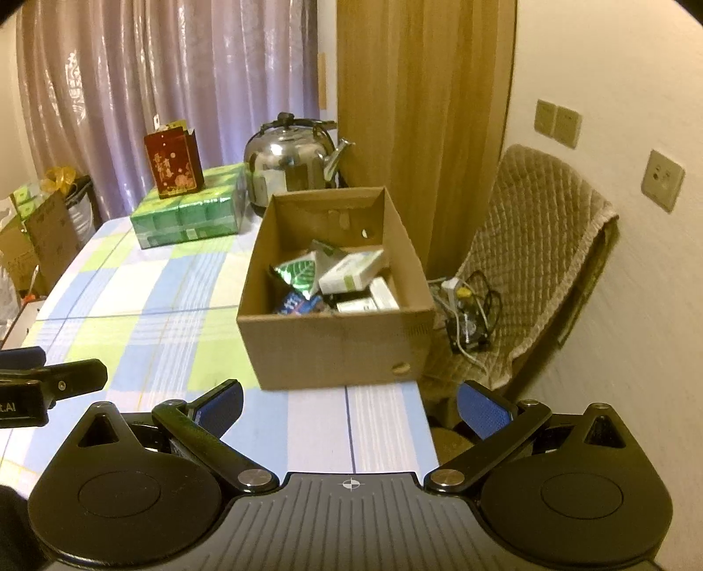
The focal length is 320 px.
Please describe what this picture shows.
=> A black gripper faces a cloth-covered table holding an open cardboard box of assorted packages, a metal kettle, a green package and a red box, with a padded chair to the right.
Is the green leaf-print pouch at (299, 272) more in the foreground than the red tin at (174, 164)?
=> yes
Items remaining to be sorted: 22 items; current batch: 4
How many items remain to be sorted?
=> 22 items
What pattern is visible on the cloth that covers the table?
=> The cloth has a plaid pattern in blue, green and white.
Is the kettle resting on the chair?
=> No, it is not.
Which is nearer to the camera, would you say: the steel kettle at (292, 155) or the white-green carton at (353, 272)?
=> Pretty sure it's the white-green carton.
